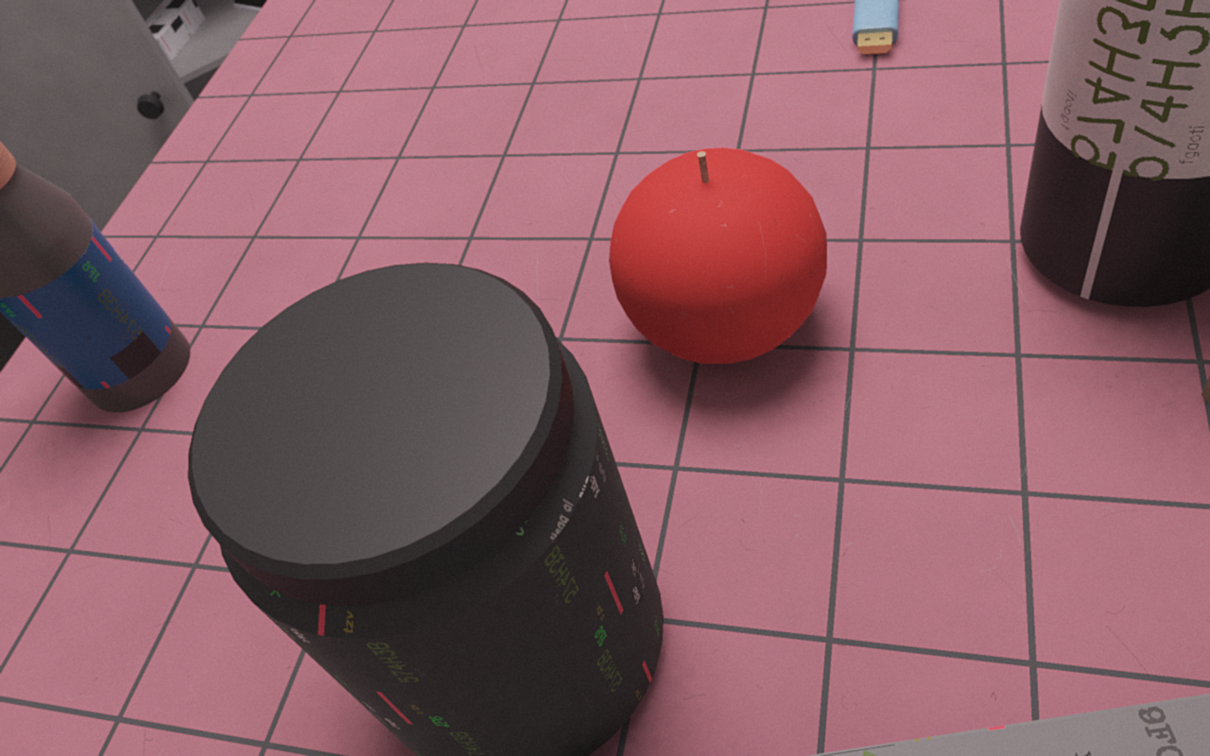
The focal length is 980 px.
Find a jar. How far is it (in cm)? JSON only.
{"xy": [434, 512], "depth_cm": 17.8}
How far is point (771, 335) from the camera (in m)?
0.307
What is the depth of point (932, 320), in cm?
33.2
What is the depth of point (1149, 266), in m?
0.298
